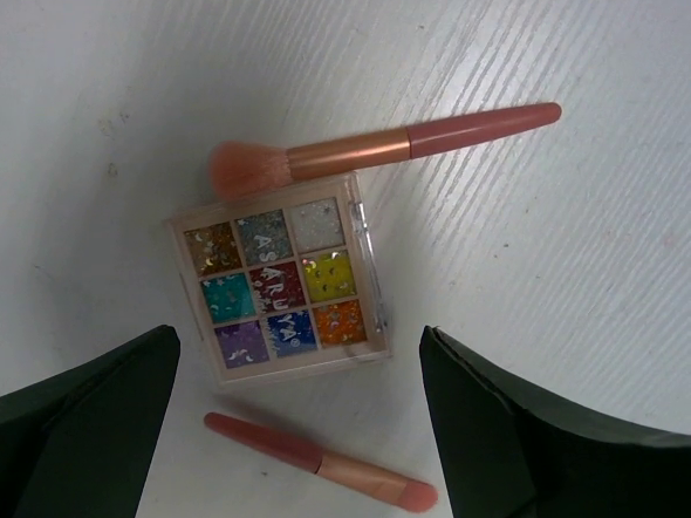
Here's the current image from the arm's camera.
- Does the long pink brush at (387, 145) lie more than 20 centimeters away from the gripper's fingertips in a direct line? (Y/N)
- N
- With the long pink brush at (387, 145) as the goal, is the required motion of the multicolour palette to the left or to the right in the image?
- right
- Going by the picture alone, is the short pink-red brush at (316, 462) up or down from the multicolour palette? One word.
- down
